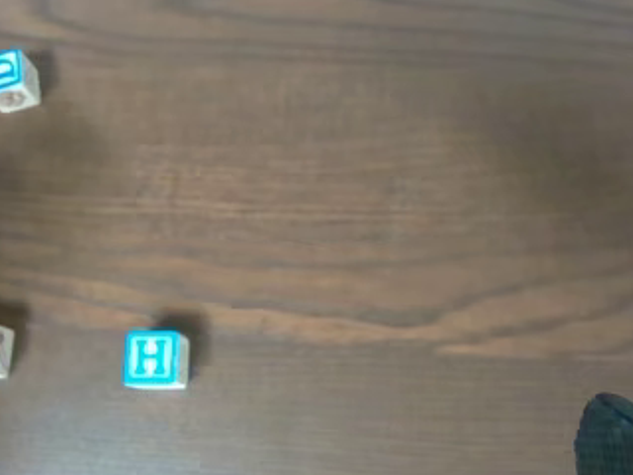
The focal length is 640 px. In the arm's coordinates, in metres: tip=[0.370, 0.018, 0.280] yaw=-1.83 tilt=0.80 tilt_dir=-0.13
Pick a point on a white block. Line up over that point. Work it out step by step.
White block: pixel (6, 68)
Where the gripper would land: (323, 453)
Gap right in the picture ≈ -0.208 m
Gap up in the picture ≈ 0.245 m
Picture right, in the arm's axes = (cos(yaw), sin(yaw)) = (cos(-1.83), sin(-1.83)) = (-0.256, -0.967)
Picture up, in the arm's axes = (-sin(yaw), cos(yaw)) = (0.967, -0.256)
Move = gap right * picture right + gap up * picture up = -0.208 * (-0.256, -0.967) + 0.245 * (0.967, -0.256) = (0.290, 0.138) m
New position = tip + move = (0.370, 0.018) + (0.290, 0.138) = (0.660, 0.156) m
Distance to move = sqrt(0.290^2 + 0.138^2) = 0.321 m
Already lined up (within 0.02 m)? 0.321 >= 0.02, so no
